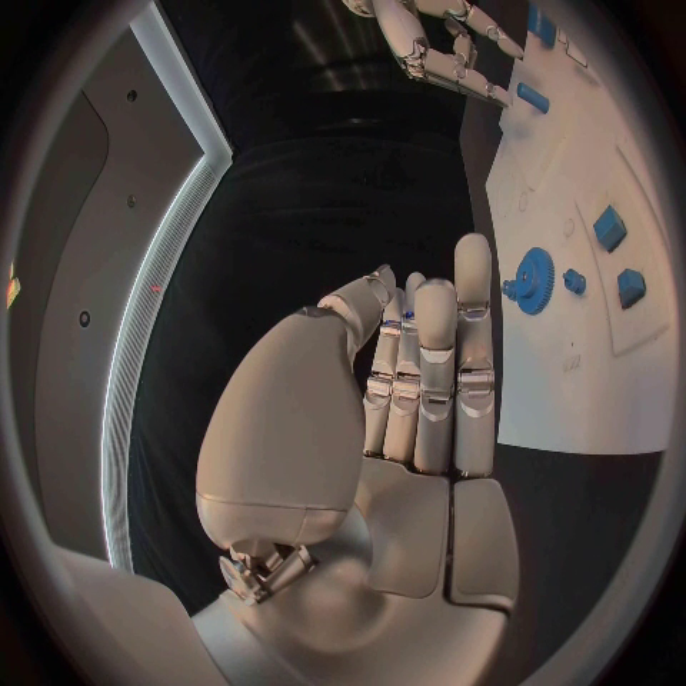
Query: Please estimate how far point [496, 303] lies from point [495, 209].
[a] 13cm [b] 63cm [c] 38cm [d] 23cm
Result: a
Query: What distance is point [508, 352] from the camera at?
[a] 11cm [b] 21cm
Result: b
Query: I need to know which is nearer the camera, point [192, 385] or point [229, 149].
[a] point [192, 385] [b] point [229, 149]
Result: a
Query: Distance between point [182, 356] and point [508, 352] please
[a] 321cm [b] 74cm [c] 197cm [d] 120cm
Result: d
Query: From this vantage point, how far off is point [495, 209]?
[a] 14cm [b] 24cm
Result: b
